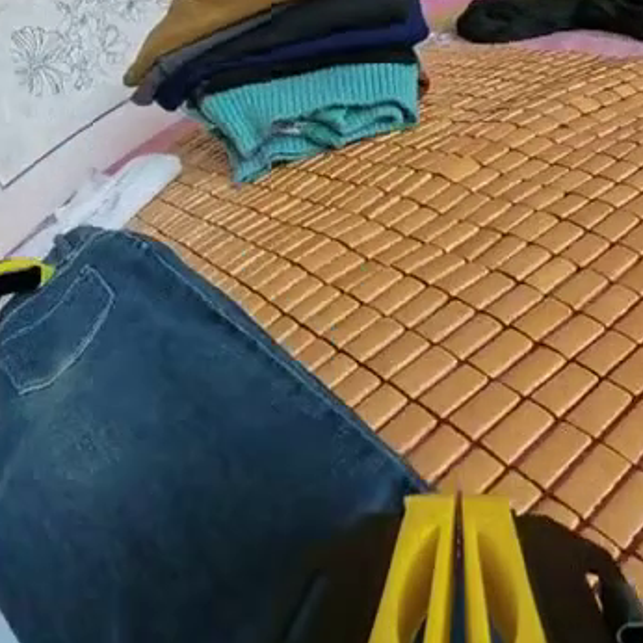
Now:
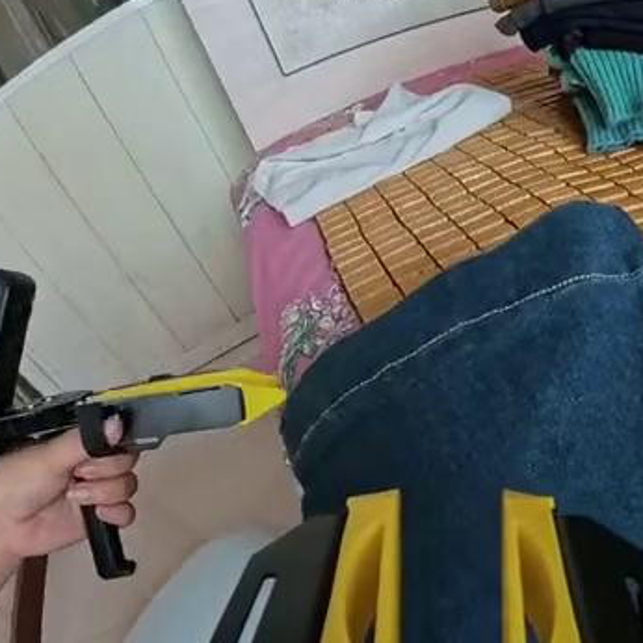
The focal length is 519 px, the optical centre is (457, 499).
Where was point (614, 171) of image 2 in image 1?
[251, 196]
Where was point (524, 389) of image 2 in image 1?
[115, 412]
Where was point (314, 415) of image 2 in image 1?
out of view
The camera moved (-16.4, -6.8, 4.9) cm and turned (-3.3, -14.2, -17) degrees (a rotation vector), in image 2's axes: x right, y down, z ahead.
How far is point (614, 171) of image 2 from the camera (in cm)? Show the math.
Same point in image 1: (251, 196)
Lens distortion: too large to triangulate
Depth ≈ 48.4 cm
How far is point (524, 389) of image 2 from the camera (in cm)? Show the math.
Same point in image 1: (115, 412)
Lens distortion: too large to triangulate
Depth ≈ 30.4 cm
